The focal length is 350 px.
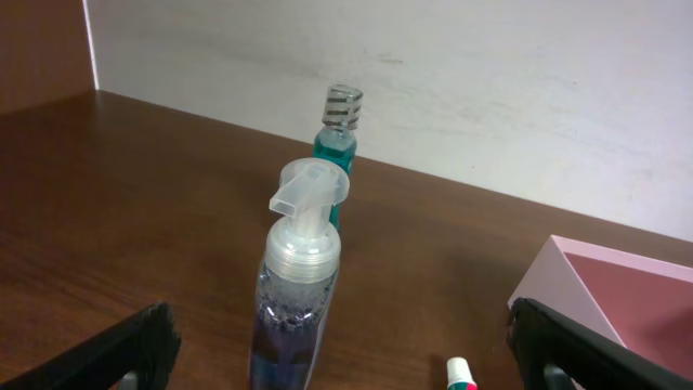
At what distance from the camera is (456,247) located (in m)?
0.440

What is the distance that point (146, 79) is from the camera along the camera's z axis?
644mm

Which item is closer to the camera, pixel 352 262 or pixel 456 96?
pixel 352 262

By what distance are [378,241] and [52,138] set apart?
467mm

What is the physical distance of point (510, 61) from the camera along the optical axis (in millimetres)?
519

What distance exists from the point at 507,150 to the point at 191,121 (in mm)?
542

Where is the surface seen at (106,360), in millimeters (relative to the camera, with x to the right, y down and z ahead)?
(-47, 32, 68)

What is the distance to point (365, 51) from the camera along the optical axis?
0.550 metres

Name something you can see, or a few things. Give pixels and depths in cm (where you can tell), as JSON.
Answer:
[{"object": "teal bottle", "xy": [338, 141], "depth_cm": 30.6}, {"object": "clear pump bottle", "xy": [301, 283]}]

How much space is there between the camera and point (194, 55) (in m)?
0.605

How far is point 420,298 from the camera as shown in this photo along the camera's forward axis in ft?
1.150

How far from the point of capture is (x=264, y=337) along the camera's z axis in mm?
185

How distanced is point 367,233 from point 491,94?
0.309 meters

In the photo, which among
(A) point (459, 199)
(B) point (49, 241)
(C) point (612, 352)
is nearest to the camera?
(C) point (612, 352)

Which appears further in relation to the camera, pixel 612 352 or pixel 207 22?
pixel 207 22

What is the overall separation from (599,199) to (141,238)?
681mm

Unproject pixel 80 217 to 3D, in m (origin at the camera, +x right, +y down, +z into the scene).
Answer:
(-0.271, 0.022, 0.354)

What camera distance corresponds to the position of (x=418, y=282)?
1.215ft
